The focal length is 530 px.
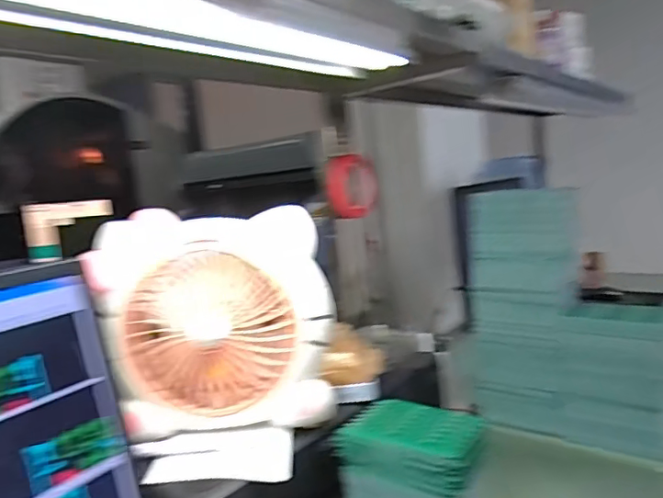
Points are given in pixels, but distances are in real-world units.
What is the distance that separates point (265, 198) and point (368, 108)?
82.9 cm

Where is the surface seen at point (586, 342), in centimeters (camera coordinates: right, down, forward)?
(34.3, 12.6, 70.9)

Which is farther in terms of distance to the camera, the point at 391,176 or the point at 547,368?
the point at 391,176

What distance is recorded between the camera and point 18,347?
1.496ft

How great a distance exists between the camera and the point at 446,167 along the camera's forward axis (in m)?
1.954

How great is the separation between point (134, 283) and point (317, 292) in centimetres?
20.5

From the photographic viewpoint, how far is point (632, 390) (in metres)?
0.685

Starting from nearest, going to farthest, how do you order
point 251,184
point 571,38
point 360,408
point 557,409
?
point 360,408 < point 557,409 < point 571,38 < point 251,184

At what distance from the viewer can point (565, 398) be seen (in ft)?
2.444

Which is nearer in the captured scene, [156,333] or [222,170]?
[156,333]

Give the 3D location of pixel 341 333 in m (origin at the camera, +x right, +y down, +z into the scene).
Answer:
(0.014, 0.122, 0.755)

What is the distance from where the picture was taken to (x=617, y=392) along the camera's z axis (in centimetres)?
69.5

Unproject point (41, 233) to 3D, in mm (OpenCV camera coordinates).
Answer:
(-1400, -73, 2543)

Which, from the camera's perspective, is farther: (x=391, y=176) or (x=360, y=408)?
(x=391, y=176)

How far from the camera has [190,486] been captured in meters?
0.529

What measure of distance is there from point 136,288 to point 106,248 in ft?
0.194

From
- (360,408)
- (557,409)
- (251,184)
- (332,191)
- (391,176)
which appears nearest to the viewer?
(360,408)

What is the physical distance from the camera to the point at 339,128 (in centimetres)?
96.7

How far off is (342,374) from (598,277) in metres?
1.237

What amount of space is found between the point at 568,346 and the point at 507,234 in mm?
177

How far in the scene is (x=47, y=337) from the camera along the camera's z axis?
1.556 feet

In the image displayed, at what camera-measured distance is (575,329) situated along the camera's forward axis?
0.717 m

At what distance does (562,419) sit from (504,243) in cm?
26.4
